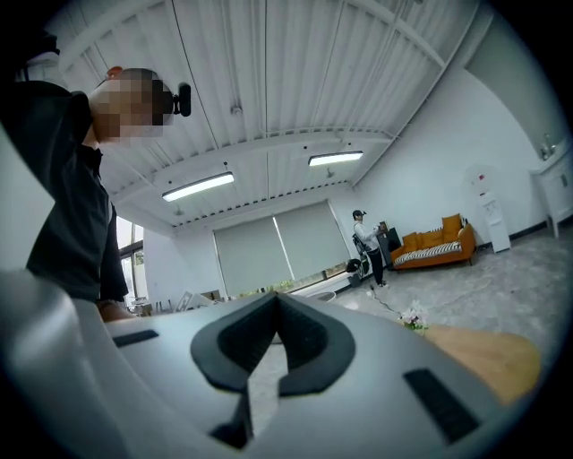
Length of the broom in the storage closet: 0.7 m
Out of the spot at x=329, y=154 and the spot at x=398, y=202, which is closer in? -> the spot at x=329, y=154
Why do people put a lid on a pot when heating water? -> A lid keeps the heat in, so the water boils faster.
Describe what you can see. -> Past the gripper in the foreground is a white-walled room with a ribbed ceiling and lit lights, a person in dark clothes close by on the left, and another person in a cap standing near an orange sofa.
Estimate the camera's range to the spot at x=203, y=198. (Unit: feet) -> about 9.1 feet
Range to the standing person @ x=368, y=244, in feet? -> about 8.4 feet
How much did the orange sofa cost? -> Can't tell from the photo.
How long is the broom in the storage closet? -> 0.7 m
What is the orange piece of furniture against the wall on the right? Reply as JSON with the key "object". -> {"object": "sofa"}
